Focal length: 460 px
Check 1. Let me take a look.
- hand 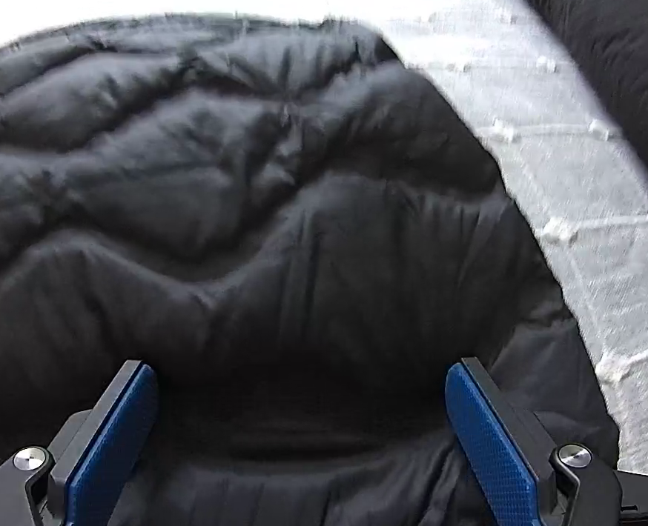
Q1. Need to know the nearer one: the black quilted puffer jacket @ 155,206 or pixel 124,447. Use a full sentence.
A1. Between the black quilted puffer jacket @ 155,206 and pixel 124,447, the one that comes first in depth is pixel 124,447.

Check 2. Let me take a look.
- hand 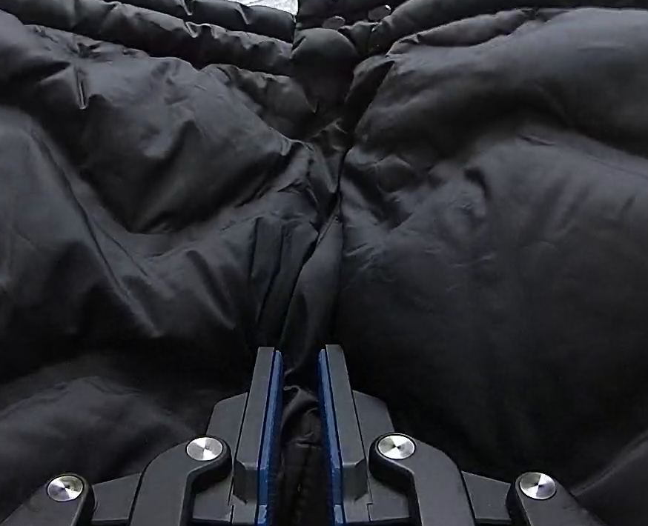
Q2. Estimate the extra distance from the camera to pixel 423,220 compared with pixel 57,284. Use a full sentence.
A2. From the viewpoint, pixel 423,220 is farther than pixel 57,284 by approximately 2.1 centimetres.

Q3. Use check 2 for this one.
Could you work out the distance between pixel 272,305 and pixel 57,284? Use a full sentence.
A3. The actual distance between pixel 272,305 and pixel 57,284 is close to 6.1 centimetres.

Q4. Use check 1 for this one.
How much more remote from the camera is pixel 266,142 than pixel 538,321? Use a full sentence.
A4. From the camera, pixel 266,142 is more distant than pixel 538,321 by 2.4 centimetres.

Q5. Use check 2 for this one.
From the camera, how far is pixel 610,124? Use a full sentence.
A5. From where the picture was taken, pixel 610,124 is about 10.1 centimetres away.

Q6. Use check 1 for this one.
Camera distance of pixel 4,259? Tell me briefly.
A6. Pixel 4,259 is at a depth of 12.8 centimetres.

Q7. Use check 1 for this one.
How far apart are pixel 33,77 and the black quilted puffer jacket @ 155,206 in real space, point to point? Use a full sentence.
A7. The Euclidean distance from pixel 33,77 to the black quilted puffer jacket @ 155,206 measures 12.3 centimetres.

